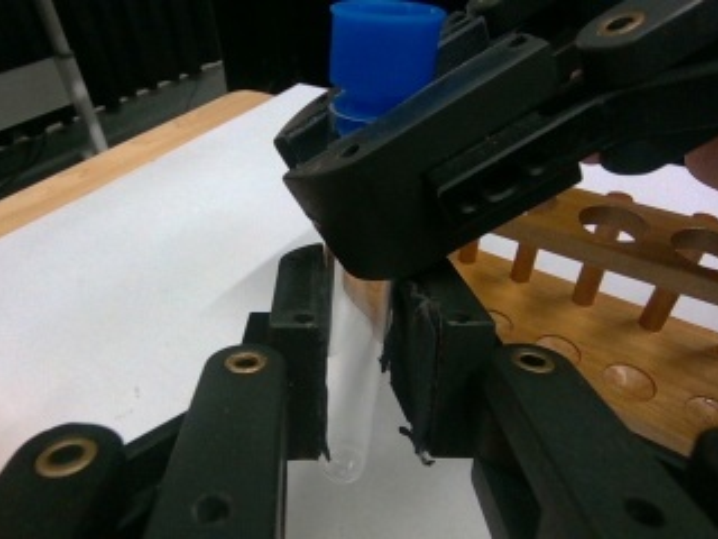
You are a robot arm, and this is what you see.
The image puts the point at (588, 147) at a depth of 74 mm.
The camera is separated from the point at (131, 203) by 357 mm.
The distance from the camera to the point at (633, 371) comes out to 222 mm.
